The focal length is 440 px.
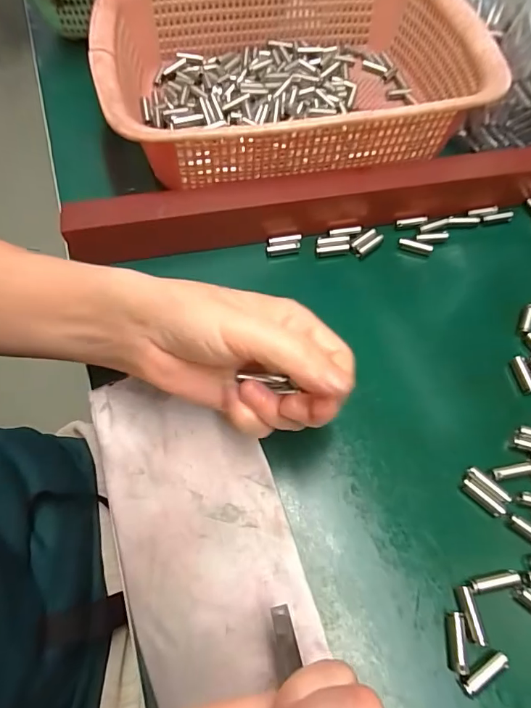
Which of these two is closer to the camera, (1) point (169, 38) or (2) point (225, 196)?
(2) point (225, 196)

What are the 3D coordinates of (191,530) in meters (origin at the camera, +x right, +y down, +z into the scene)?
(-0.039, 0.094, 0.233)

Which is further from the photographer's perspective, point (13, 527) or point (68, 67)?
point (68, 67)

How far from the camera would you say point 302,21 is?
422 mm

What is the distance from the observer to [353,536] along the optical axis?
0.238m

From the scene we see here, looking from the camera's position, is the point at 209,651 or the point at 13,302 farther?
the point at 13,302

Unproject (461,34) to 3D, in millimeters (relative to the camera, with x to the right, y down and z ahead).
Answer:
(157, -256, 352)

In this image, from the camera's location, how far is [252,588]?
8.78 inches

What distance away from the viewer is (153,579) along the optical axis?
216mm

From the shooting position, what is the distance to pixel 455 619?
0.699 ft

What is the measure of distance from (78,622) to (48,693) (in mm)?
41

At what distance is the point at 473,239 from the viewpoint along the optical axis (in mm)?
486

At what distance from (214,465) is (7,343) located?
13.9 centimetres

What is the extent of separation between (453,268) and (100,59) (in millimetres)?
412

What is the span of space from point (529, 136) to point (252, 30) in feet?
0.891

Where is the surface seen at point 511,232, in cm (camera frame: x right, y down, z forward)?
(25.8, -12.7, 46.0)

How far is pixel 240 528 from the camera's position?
0.776 ft

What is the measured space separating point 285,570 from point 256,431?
2.90 inches

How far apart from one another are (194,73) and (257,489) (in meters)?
0.378

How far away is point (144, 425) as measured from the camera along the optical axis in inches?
10.44

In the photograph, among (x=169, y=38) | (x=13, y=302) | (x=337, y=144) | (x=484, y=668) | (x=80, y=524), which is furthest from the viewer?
(x=169, y=38)

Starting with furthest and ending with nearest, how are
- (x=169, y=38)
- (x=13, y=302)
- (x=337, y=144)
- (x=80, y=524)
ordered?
(x=169, y=38), (x=80, y=524), (x=337, y=144), (x=13, y=302)

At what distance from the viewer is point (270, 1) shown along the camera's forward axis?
40.3 cm
